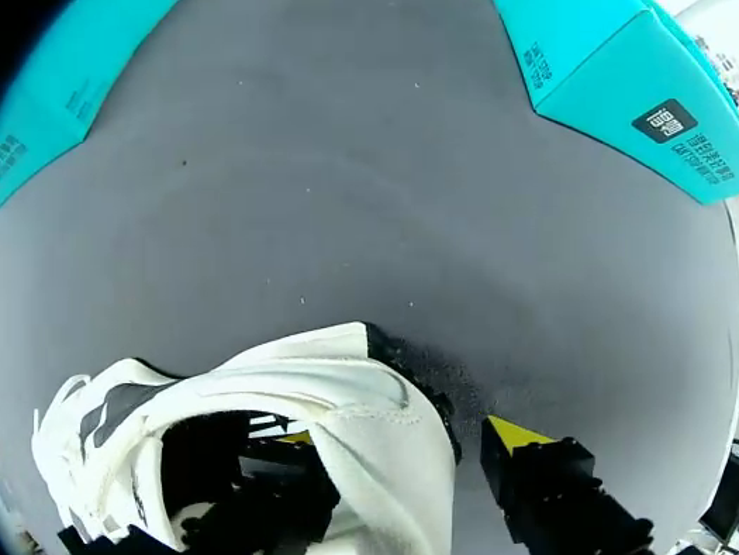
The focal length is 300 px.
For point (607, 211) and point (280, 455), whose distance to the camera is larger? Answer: That's point (607, 211).
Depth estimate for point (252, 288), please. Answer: Maybe 6 in.
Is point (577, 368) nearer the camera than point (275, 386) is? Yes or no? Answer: no
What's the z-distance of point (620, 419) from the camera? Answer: 6 in.
